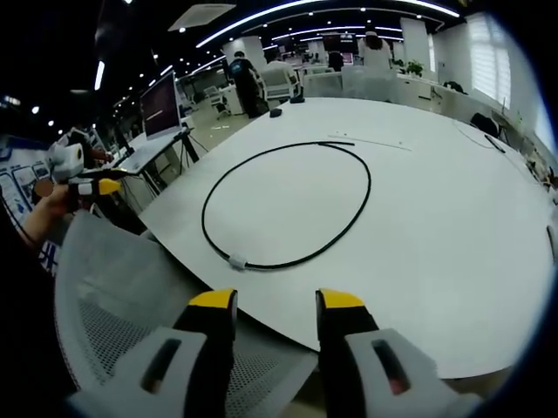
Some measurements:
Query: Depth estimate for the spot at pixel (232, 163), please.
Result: 57.9 centimetres
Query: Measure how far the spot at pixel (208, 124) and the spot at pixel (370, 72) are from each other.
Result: 396.3 centimetres
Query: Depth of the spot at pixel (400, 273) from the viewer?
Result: 22.8 centimetres
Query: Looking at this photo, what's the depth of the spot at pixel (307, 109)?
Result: 84.4 centimetres
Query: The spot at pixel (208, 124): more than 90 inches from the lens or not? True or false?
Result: true
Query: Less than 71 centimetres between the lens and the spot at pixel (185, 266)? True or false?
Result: true
